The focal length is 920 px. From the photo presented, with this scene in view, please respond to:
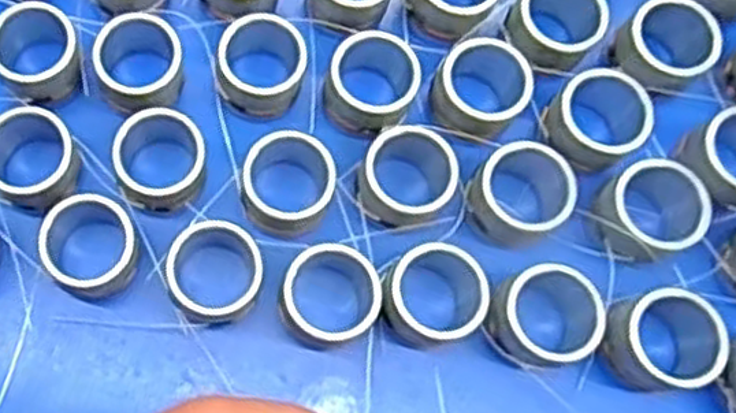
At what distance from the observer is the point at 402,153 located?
0.883ft

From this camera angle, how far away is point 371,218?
0.261 meters

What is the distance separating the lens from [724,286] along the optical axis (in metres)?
0.278

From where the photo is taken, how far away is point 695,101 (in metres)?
0.291
